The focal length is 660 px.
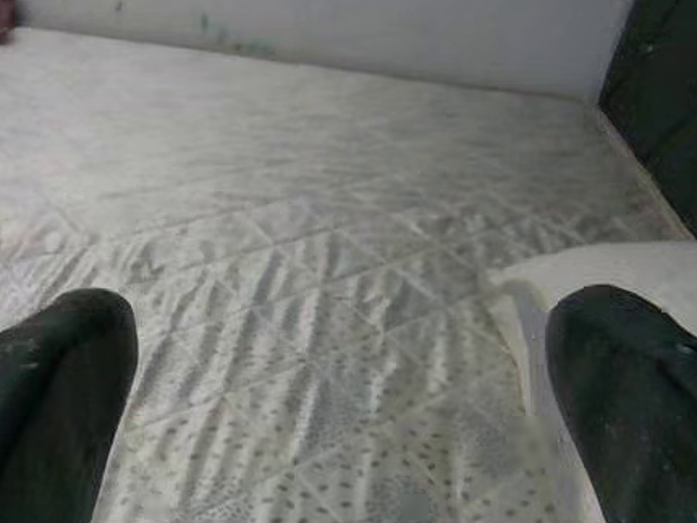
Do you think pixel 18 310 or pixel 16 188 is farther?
pixel 16 188

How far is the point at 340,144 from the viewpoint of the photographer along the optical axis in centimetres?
104.2

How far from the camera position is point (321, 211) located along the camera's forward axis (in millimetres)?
863

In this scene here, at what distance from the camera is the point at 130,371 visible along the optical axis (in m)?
0.104

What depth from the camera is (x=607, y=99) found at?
1293mm

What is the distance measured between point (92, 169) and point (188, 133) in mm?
179

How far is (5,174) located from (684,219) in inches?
36.72

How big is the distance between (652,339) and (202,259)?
68.4 cm

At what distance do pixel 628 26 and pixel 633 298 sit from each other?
131.8 centimetres

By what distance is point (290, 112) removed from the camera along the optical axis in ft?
3.724

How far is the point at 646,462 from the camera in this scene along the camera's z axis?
7.8 centimetres

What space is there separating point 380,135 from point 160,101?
1.239 feet

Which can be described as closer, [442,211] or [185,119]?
[442,211]

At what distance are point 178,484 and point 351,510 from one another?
133 mm

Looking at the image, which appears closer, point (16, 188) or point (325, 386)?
point (325, 386)

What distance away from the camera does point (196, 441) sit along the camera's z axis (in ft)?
1.716

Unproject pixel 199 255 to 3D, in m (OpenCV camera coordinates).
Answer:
(-0.171, -0.007, 0.742)

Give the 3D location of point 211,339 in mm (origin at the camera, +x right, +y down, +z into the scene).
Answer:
(-134, 76, 629)

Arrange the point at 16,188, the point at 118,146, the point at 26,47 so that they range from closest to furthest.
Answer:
1. the point at 16,188
2. the point at 118,146
3. the point at 26,47

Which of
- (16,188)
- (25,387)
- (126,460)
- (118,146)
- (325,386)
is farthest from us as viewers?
(118,146)

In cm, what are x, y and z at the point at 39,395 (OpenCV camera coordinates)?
(-3.3, 1.4, 6.7)

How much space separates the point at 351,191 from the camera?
917 millimetres

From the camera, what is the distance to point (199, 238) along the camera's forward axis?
0.771 meters
